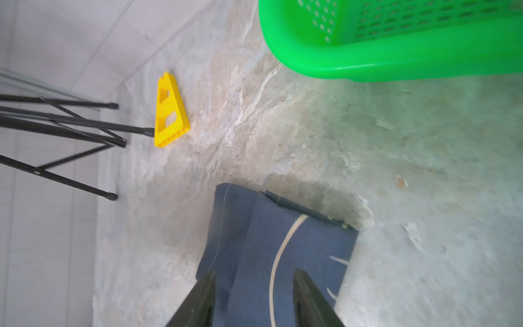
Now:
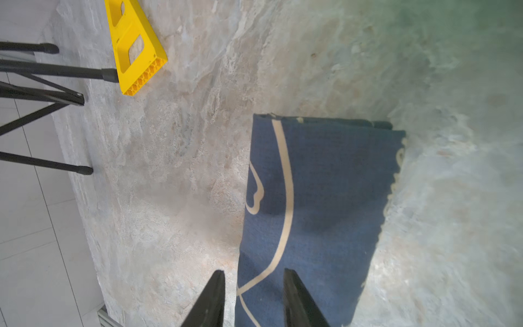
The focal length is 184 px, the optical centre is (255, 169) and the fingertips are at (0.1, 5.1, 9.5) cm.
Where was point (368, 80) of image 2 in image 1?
[311, 167]
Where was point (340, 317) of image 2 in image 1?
out of view
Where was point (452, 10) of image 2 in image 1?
[355, 135]
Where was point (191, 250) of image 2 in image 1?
[180, 279]
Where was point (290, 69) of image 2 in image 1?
[266, 150]
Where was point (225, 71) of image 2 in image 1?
[226, 144]
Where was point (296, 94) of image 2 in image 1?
[268, 167]
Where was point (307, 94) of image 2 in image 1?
[275, 168]
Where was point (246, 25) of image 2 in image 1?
[242, 118]
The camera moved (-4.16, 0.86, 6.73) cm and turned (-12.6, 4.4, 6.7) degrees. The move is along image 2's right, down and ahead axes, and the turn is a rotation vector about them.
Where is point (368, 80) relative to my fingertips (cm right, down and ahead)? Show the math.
Match in image 1: (311, 167)
Lens distortion: small
Corrected for the turn = (311, 167) rotated by (12.6, -4.4, -6.7) degrees = (294, 120)
Disparity in x = 294 − 368 = -74 px
Pixels from centre = 294 − 255 = 39 px
Depth = (focal length × move right − pixels from centre × move ahead) ÷ disparity = (184 × (-4.16) − 39 × 6.73) ÷ (-74) = (-765.44 − 262.47) ÷ (-74) = -1027.91 ÷ (-74) = 13.9 cm
Right of the camera ≈ 8.6 cm
Down from the camera ≈ -6.3 cm
From the fingertips = (right, down, depth) − fingertips = (8.6, -6.3, 13.9) − (0.1, 5.1, 9.5) = (8.5, -11.4, 4.4) cm
Between the fingers? no
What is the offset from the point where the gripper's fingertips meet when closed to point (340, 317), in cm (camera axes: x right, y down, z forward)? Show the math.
Match in image 1: out of view, so can't triangulate
Depth by eye ≈ 18.0 cm
Right of the camera ≈ 8.4 cm
Down from the camera ≈ 13.5 cm
From the fingertips = (right, down, depth) − fingertips = (8.4, 13.5, 18.0) − (0.1, 5.1, 9.5) = (8.3, 8.4, 8.5) cm
Between the fingers? no
